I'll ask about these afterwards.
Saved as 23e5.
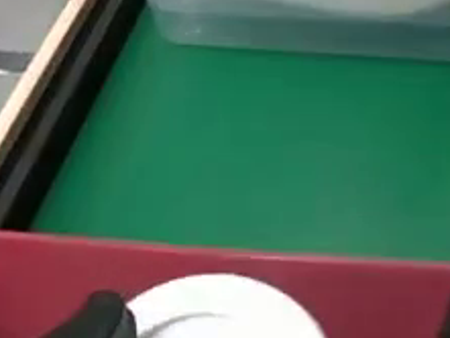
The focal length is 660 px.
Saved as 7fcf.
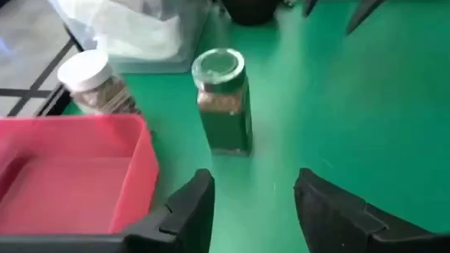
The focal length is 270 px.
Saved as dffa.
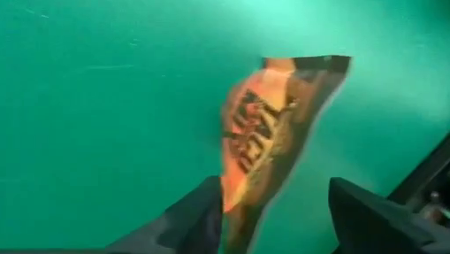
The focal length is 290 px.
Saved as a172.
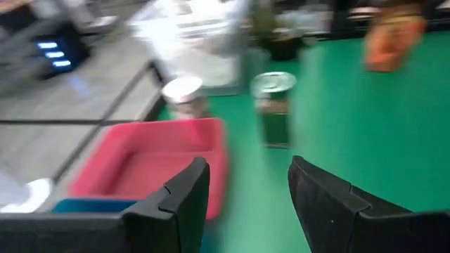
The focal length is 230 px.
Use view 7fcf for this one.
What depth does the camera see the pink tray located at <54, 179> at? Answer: around 29.9 centimeters
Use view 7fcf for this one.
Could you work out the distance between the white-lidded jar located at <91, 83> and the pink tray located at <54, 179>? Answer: around 13.9 centimeters
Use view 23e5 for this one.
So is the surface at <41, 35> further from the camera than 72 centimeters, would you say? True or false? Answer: true
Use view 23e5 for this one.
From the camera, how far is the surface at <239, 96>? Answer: around 29.6 centimeters
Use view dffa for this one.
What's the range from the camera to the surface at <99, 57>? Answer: around 19.3 centimeters
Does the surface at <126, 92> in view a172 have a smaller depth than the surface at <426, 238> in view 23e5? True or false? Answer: false
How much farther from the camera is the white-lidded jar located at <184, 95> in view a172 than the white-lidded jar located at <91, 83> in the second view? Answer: 7.2 centimeters
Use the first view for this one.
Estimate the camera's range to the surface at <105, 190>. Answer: around 27.6 centimeters
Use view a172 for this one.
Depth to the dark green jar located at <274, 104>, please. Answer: around 28.6 centimeters
